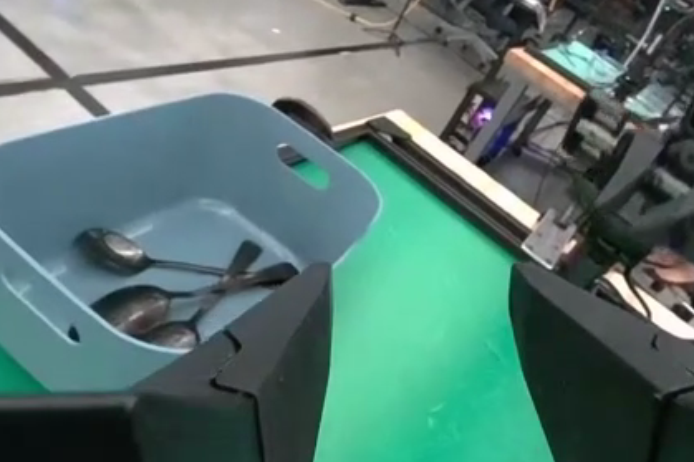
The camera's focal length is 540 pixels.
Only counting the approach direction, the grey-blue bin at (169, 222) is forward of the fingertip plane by 35 cm.
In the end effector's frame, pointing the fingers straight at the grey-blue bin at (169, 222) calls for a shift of 20 cm left and 14 cm down.
